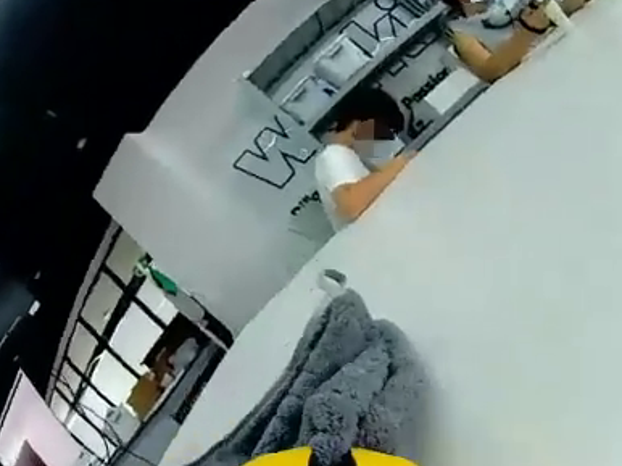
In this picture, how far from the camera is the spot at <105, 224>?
~3.38 m
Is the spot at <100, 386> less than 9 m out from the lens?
yes
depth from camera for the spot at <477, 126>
~0.47 m
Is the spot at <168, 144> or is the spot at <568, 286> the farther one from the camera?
the spot at <168, 144>
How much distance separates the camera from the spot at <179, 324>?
~3.20 m
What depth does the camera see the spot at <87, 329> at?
~3.73 m
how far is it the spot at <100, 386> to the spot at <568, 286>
~5.46 m
